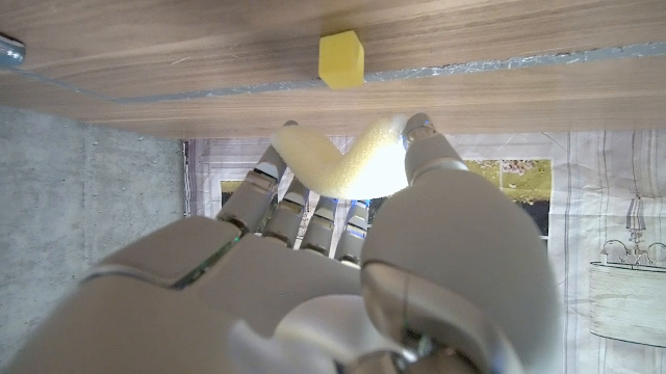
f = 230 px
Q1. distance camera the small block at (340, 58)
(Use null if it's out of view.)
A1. About 6.2 inches.

